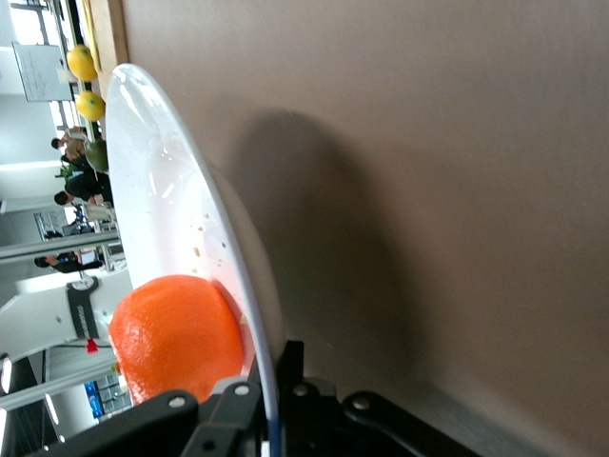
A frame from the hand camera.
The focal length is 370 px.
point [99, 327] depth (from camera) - 71.2 cm
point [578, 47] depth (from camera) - 7.4 cm
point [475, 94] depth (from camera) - 9.4 cm
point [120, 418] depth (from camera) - 10.3 cm
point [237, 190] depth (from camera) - 24.6 cm
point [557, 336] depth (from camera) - 8.7 cm
